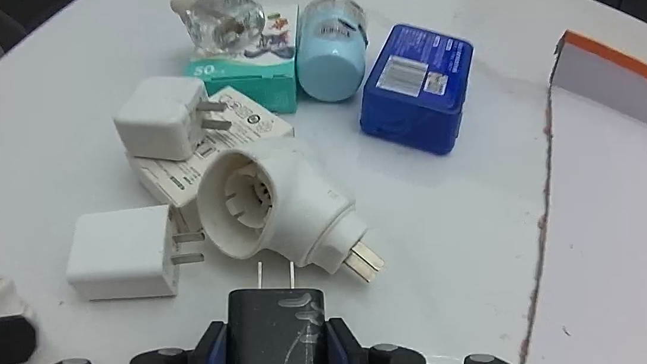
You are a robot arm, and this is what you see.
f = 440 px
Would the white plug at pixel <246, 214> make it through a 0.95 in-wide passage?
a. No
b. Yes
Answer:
a.
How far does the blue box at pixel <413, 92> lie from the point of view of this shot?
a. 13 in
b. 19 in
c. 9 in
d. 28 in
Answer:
c.
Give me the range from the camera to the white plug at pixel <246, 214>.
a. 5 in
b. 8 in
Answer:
b.
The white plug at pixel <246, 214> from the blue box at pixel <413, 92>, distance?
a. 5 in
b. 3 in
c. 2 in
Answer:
a.
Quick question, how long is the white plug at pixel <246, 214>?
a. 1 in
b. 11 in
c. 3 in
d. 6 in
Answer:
c.
